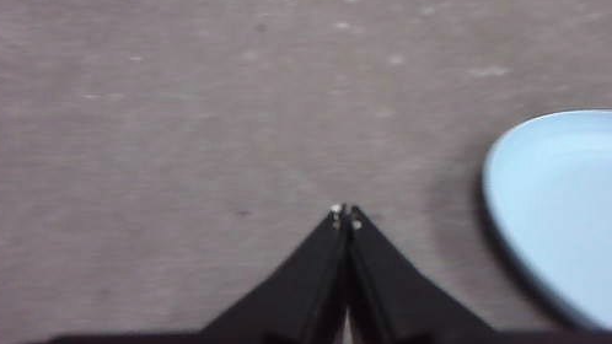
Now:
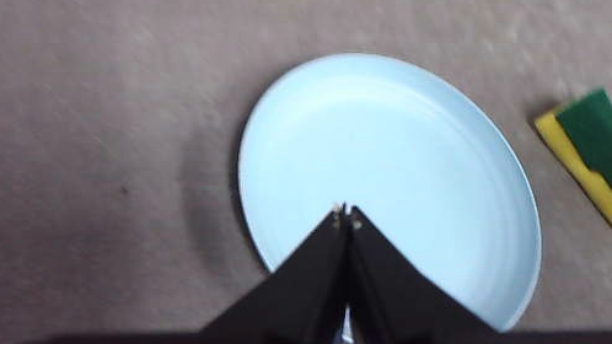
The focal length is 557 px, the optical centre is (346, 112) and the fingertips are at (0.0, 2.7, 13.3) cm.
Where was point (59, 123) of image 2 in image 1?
[321, 167]
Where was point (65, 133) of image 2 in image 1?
[326, 174]
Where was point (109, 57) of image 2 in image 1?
[358, 127]
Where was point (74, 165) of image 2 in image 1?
[334, 196]
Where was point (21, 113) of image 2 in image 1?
[290, 160]
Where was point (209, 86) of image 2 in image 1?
[447, 147]
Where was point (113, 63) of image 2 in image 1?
[361, 131]
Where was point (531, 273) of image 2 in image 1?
out of view
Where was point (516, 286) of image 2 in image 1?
out of view
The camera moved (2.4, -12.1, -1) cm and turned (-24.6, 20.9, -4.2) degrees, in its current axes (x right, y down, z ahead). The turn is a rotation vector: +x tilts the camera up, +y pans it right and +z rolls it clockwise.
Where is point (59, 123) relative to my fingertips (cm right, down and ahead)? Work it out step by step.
In image 1: (321, 167)
Lens distortion: small
With the camera's turn undone = (321, 167) rotated by (24.6, -20.9, 4.2) degrees = (98, -100)
Disparity in y = -100 − 123 = -223 px
Pixels from centre = -100 − 112 = -212 px
Depth = (focal length × move down − pixels from centre × move ahead) ÷ disparity = (557 × (-12.1) − (-212) × (-1)) ÷ (-223) = (-6739.7 − 212) ÷ (-223) = -6951.7 ÷ (-223) = 31.2 cm
Right of the camera ≈ -15.9 cm
Down from the camera ≈ 0.6 cm
Offset = (right, down, depth) − fingertips = (-15.9, 0.6, 31.2) − (0.0, 2.7, 13.3) = (-15.9, -2.1, 17.9) cm
Between the fingers? no
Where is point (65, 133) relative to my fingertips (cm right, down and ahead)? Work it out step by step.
In image 1: (326, 174)
Lens distortion: small
With the camera's turn undone = (326, 174) rotated by (24.6, -20.9, 4.2) degrees = (105, -90)
Disparity in y = -90 − 133 = -223 px
Pixels from centre = -90 − 112 = -202 px
Depth = (focal length × move down − pixels from centre × move ahead) ÷ disparity = (557 × (-12.1) − (-202) × (-1)) ÷ (-223) = (-6739.7 − 202) ÷ (-223) = -6941.7 ÷ (-223) = 31.1 cm
Right of the camera ≈ -15.5 cm
Down from the camera ≈ 1.1 cm
Offset = (right, down, depth) − fingertips = (-15.5, 1.1, 31.1) − (0.0, 2.7, 13.3) = (-15.5, -1.6, 17.8) cm
Between the fingers? no
